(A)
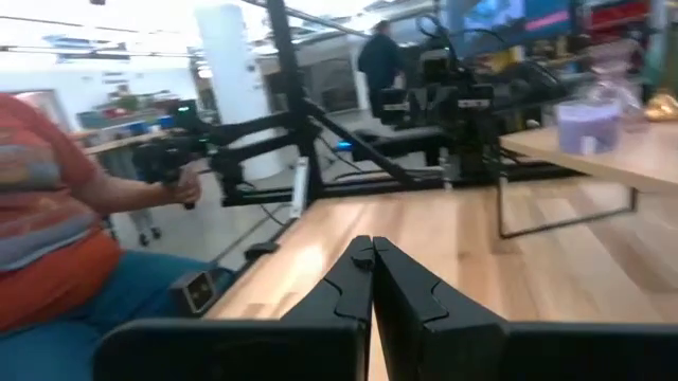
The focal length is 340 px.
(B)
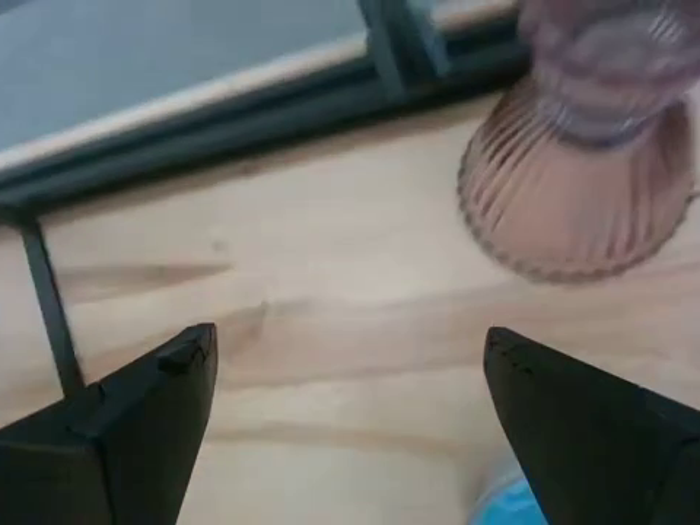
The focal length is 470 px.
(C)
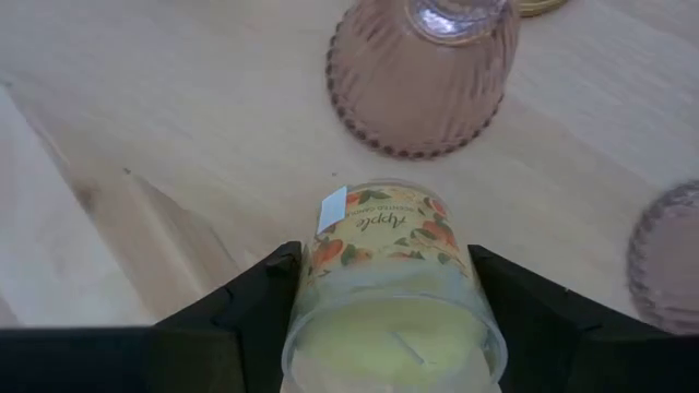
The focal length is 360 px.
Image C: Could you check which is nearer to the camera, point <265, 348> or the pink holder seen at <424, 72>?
point <265, 348>
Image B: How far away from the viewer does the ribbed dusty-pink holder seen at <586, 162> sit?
~167 millimetres
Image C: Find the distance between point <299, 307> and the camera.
~84 millimetres
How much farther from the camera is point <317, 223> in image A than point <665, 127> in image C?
567 millimetres
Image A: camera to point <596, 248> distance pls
~428 millimetres
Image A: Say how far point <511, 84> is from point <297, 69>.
~467 millimetres
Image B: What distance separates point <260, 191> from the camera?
~200 millimetres
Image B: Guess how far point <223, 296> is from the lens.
~194 millimetres
